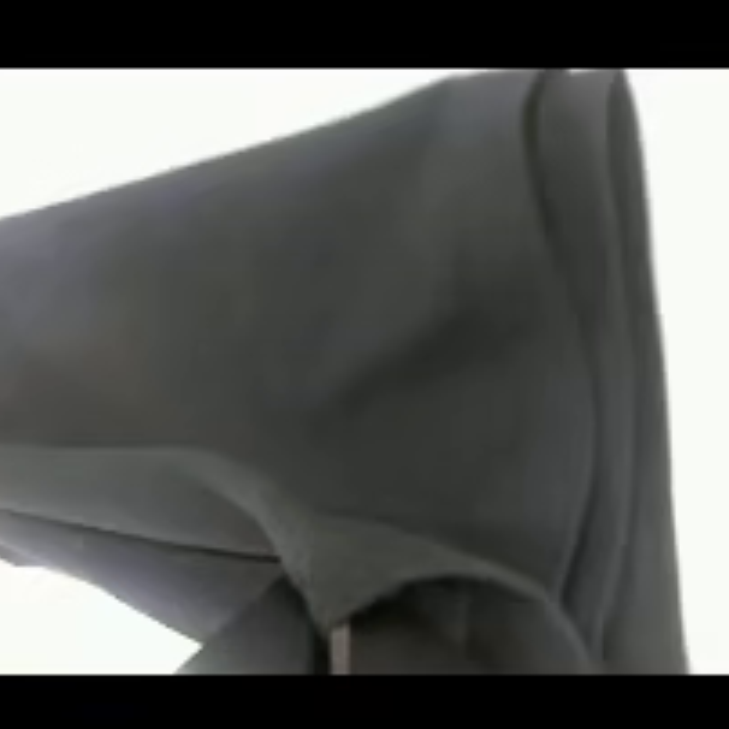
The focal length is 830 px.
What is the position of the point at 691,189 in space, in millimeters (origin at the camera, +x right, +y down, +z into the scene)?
(70, -38, 187)

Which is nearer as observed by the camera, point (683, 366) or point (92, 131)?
point (683, 366)

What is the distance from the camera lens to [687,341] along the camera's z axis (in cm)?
19.5

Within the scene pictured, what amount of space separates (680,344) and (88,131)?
0.238 m

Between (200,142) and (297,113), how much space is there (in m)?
0.048

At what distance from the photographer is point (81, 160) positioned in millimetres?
333

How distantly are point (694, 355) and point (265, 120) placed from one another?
14.5cm

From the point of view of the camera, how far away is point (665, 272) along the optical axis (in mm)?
194

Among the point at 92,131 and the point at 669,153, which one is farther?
the point at 92,131

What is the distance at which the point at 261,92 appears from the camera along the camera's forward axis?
0.260 metres

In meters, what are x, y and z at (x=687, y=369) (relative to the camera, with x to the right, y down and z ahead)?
(0.074, 0.001, 0.196)

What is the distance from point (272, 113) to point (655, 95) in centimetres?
11.7

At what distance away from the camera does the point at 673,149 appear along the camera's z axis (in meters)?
0.187

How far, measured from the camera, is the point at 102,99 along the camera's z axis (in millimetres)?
313

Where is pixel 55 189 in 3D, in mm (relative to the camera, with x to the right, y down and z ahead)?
(-131, -74, 350)

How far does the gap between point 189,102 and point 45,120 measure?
3.73 inches

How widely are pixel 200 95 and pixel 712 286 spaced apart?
0.571ft

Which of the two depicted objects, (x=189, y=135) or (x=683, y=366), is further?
(x=189, y=135)

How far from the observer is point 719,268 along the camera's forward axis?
18.7cm

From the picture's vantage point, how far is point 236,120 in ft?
0.885

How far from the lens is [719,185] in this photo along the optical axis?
18.3 cm
